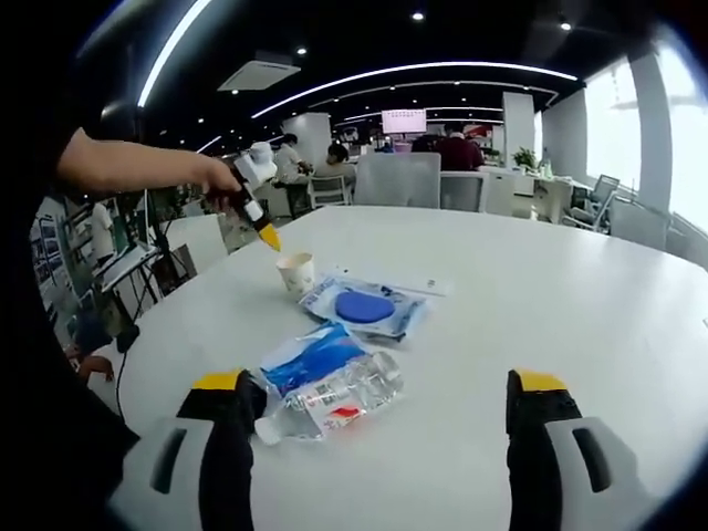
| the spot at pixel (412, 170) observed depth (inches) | 44.6 |
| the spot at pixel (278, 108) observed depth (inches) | 171.6 |
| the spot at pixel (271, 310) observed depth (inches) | 17.6 |
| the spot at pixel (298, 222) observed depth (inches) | 40.1 |
